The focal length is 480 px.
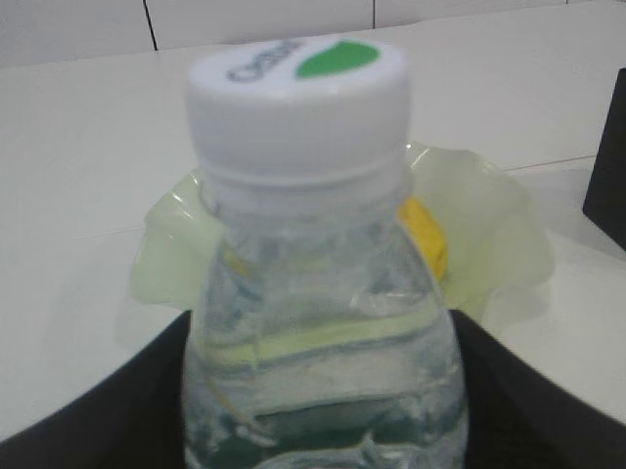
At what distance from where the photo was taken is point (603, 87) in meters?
0.551

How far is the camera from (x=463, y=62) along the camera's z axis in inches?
26.30

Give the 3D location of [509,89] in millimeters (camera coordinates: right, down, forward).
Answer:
(228, -151, 566)

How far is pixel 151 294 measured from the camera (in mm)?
226

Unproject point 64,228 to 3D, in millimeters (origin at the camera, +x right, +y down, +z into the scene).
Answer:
(-195, 8, 379)

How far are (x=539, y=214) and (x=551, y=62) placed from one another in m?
0.385

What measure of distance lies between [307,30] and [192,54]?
0.703 feet

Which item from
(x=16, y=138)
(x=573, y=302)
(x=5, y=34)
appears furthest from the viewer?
(x=5, y=34)

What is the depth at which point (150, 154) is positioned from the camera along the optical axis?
0.485 m

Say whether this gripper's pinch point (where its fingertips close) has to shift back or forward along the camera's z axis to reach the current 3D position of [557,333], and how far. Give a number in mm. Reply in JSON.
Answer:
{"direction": "forward", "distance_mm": 134}

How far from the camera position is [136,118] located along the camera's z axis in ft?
1.887

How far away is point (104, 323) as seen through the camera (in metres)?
0.286

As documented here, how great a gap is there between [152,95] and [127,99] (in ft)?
0.102

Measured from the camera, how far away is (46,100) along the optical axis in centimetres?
65.9

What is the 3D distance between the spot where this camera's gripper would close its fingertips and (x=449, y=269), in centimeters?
17.4

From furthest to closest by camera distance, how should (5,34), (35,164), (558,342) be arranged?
1. (5,34)
2. (35,164)
3. (558,342)

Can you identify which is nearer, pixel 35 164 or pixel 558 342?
pixel 558 342

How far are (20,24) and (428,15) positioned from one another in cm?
70.9

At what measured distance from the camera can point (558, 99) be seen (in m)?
0.529

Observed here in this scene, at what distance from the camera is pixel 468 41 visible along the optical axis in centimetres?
75.6

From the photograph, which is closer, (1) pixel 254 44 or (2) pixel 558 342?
(2) pixel 558 342

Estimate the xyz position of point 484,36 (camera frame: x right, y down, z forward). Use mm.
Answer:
(272, -289, 772)

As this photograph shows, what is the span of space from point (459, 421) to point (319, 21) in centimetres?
87.0

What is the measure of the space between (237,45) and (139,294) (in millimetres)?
723

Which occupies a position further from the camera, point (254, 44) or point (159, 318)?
point (254, 44)

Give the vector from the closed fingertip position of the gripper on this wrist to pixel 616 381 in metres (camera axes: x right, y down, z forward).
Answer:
(0.140, 0.045, 0.107)

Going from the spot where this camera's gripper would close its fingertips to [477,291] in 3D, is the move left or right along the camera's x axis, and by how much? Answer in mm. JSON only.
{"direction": "right", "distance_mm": 80}
